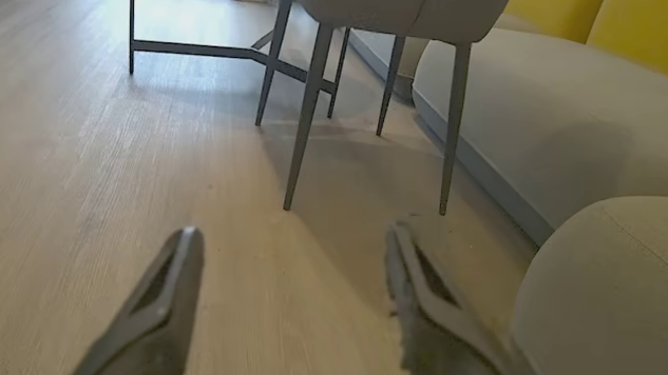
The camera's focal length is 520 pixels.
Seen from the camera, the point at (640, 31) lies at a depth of 1.710 meters.
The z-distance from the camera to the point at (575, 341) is 0.636 meters.
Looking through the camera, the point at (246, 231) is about 1.056 meters away.
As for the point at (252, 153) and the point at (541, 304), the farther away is the point at (252, 153).
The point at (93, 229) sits 0.979 meters from the camera.
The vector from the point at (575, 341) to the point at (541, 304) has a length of 0.074 meters.
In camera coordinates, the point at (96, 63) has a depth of 1.806 meters.
